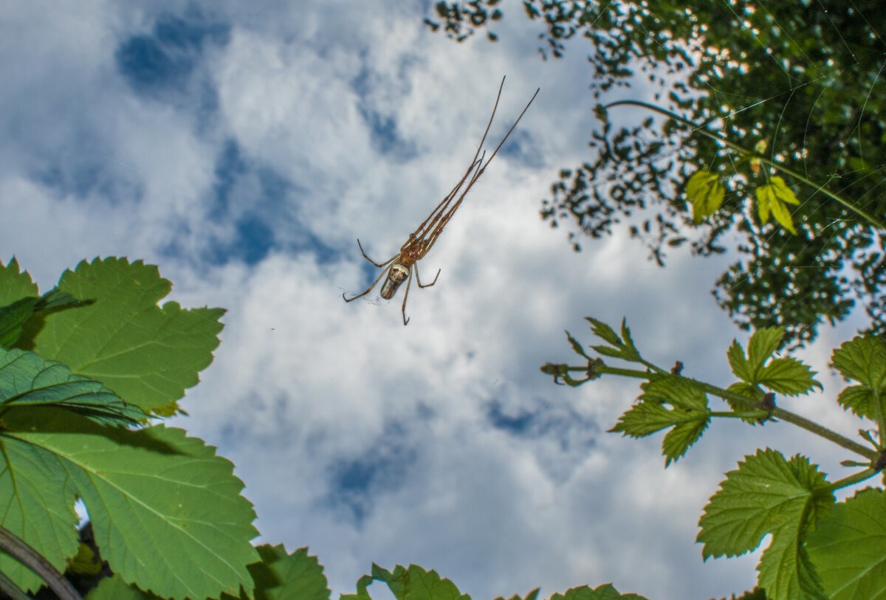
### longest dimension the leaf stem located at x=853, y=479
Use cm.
Approx. 2.3 cm.

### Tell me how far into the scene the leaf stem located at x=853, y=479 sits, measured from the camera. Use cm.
Approx. 34.1 cm.

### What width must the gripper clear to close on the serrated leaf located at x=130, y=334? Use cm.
Approx. 6.7 cm.

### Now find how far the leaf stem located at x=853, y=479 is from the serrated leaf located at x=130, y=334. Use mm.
Approx. 325 mm.

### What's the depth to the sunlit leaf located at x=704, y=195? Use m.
Approx. 0.457 m.

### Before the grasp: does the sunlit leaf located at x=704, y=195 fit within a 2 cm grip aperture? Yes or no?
No.

